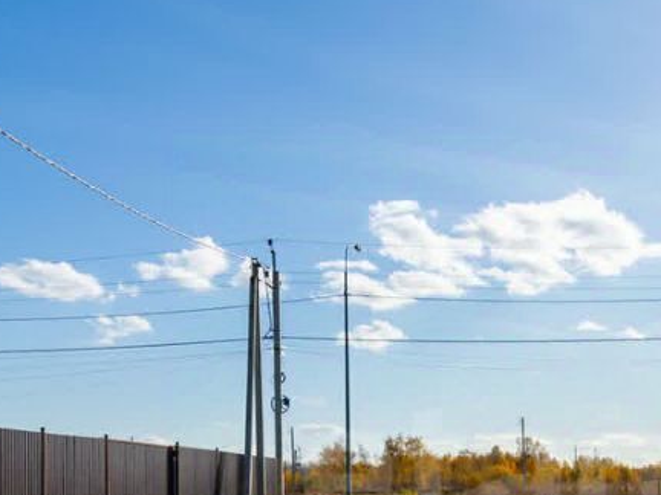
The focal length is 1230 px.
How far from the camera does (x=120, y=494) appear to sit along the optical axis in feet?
76.6

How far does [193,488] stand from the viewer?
28.1 m

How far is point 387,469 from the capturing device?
69640 millimetres

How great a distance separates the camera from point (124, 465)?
936 inches

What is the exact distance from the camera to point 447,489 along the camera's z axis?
6228 centimetres
